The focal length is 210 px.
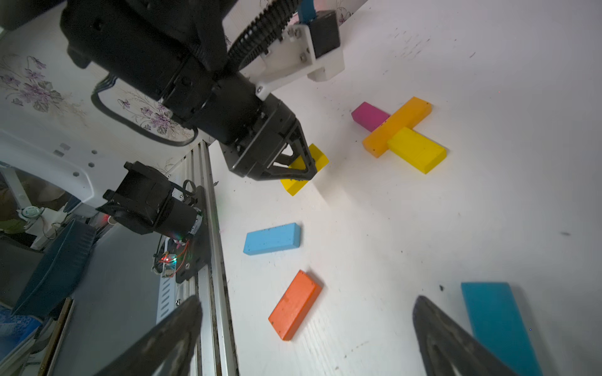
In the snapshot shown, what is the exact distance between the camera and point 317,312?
223mm

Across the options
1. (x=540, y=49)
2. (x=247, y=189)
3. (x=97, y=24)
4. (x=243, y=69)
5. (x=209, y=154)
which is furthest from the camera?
(x=209, y=154)

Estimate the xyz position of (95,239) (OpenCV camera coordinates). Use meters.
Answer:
(-0.651, 0.155, 0.661)

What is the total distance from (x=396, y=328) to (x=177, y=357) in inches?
6.85

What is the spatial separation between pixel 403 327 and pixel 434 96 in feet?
0.880

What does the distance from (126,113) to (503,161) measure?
2.430 ft

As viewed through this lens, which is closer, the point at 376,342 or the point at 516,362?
the point at 516,362

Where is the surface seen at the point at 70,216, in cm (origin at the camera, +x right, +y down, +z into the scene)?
(-83.5, 10.1, 75.7)

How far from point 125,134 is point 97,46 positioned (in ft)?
1.846

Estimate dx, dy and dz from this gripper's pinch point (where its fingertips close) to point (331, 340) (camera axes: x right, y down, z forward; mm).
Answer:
(28, 88, 109)

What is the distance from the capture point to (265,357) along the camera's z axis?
8.95 inches

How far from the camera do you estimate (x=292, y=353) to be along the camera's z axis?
0.216 m

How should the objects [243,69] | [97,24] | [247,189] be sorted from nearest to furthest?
[97,24], [243,69], [247,189]

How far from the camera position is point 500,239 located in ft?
0.586

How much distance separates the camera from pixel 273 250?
0.285 m

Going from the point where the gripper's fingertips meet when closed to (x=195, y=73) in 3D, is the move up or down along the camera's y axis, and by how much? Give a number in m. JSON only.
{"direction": "up", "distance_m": 0.123}

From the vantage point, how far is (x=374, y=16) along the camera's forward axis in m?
0.487

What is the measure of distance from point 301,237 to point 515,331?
0.666 ft

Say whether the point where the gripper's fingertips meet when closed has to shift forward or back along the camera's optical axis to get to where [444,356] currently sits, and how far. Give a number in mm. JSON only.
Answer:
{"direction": "back", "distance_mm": 19}

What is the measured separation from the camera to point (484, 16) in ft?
1.040

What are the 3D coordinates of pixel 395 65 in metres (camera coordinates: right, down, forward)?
(0.160, -0.194, 0.362)

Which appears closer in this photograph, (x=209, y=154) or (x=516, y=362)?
(x=516, y=362)

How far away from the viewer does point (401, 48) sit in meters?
0.379

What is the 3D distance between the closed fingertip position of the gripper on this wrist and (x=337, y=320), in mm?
141

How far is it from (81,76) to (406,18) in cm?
70.5

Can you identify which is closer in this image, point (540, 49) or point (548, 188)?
point (548, 188)

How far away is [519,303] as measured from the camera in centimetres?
15.5
